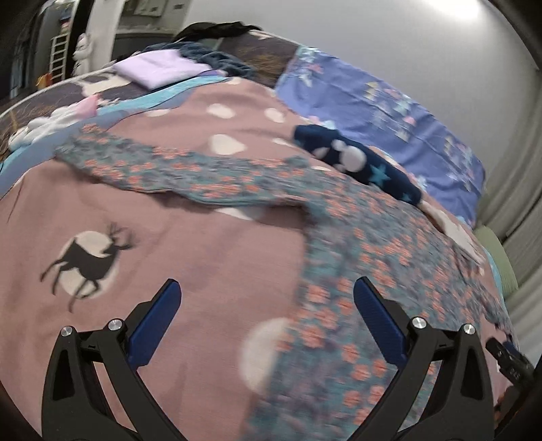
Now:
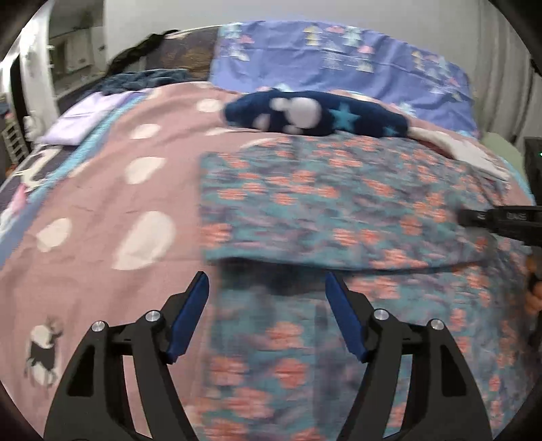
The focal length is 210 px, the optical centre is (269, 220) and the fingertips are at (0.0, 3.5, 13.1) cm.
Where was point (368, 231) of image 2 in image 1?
[379, 261]
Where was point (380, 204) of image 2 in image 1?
[390, 242]
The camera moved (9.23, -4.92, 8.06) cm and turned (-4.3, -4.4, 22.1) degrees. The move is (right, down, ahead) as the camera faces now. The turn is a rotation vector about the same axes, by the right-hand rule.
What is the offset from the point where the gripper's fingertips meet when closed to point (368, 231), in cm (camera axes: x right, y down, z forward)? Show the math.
In image 1: (379, 261)
Lens distortion: too large to triangulate
Depth ≈ 16.3 cm
Right of the camera ≈ 8.4 cm
Down from the camera ≈ 0.9 cm
From the fingertips = (right, down, depth) − fingertips = (8.4, 0.9, 16.3) − (0.0, 3.5, 13.1) = (8.4, -2.6, 3.2) cm
Would the fingertips close on that exact spot? no
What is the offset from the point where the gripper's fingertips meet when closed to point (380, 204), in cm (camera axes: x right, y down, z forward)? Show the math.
In image 1: (390, 242)
Lens distortion: too large to triangulate
Depth ≈ 18.7 cm
Right of the camera ≈ 11.1 cm
Down from the camera ≈ -1.6 cm
From the fingertips = (right, down, depth) − fingertips = (11.1, -1.6, 18.7) − (0.0, 3.5, 13.1) = (11.1, -5.1, 5.6) cm
Would the fingertips close on that exact spot? no
